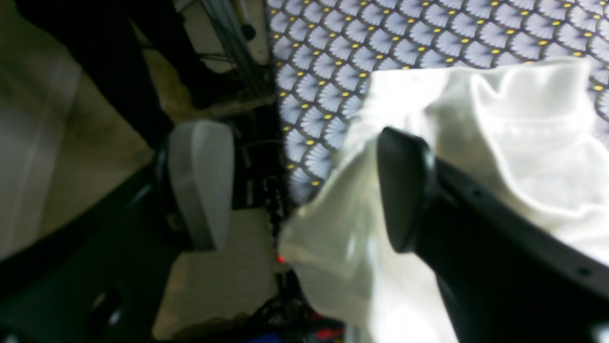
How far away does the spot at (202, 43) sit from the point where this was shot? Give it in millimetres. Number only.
1311

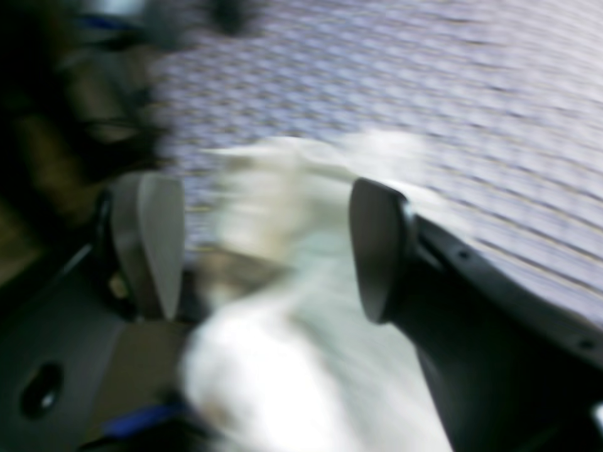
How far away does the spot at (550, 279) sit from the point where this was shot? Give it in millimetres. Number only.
271

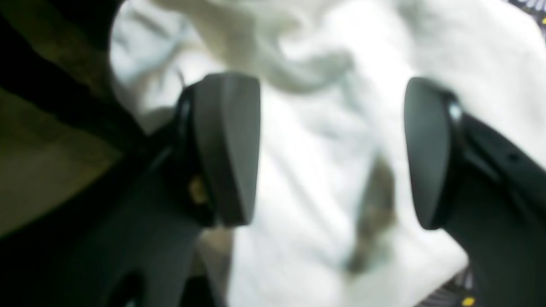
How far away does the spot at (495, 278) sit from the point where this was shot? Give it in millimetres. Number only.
71

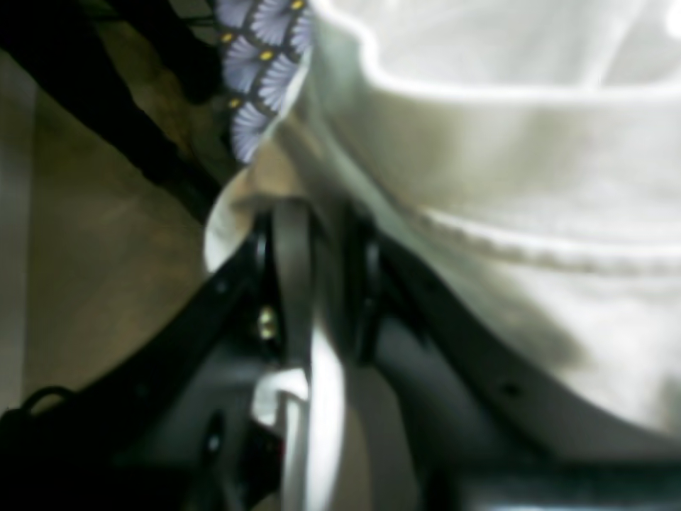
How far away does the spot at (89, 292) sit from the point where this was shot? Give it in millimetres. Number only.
1076

